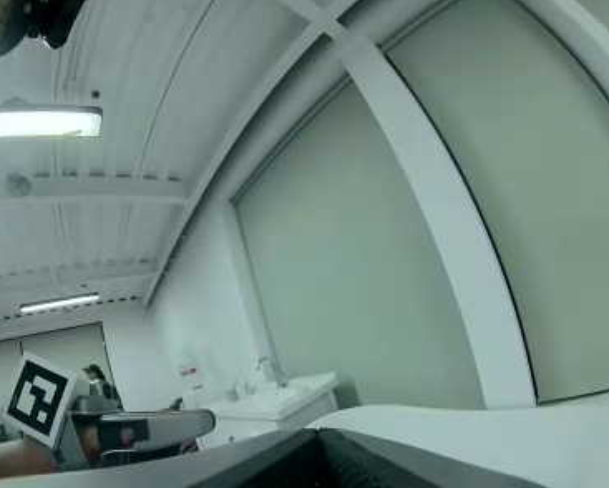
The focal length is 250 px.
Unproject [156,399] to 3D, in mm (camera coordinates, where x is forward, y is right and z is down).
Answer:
(4165, -3211, 3085)

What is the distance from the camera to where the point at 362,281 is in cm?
146.6

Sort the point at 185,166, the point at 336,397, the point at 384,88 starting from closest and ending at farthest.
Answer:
1. the point at 384,88
2. the point at 336,397
3. the point at 185,166

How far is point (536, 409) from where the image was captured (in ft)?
1.975

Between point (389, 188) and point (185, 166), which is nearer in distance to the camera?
point (389, 188)

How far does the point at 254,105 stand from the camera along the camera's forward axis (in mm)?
1783

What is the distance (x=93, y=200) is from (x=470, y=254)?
280.9cm

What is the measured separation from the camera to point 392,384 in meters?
1.260

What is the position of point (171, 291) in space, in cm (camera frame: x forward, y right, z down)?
(369.5, -212.1, 67.2)

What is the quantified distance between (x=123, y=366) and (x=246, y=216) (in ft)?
14.986

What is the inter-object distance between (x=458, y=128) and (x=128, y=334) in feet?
20.351

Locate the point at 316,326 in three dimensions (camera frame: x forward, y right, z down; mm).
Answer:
(1723, 82, 585)

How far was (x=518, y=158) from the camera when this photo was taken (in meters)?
0.921

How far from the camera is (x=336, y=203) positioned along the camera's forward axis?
5.384 ft

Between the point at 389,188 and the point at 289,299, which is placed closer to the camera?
the point at 389,188

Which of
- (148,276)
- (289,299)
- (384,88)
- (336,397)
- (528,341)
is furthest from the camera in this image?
(148,276)

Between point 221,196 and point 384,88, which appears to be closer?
point 384,88

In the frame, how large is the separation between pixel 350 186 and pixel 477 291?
95.6cm

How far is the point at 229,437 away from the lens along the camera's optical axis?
139.8cm

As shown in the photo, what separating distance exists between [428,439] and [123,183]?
3001mm

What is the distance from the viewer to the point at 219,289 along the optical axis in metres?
2.432

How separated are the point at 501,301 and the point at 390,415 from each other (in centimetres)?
75.0

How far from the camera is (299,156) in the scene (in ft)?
6.249
